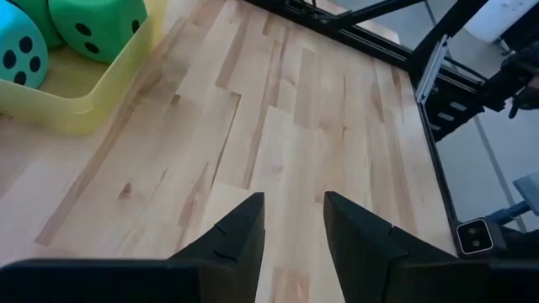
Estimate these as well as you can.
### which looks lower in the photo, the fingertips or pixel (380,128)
the fingertips

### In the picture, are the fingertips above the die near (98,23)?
no

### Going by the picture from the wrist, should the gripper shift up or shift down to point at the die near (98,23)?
up

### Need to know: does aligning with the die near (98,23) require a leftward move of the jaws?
yes

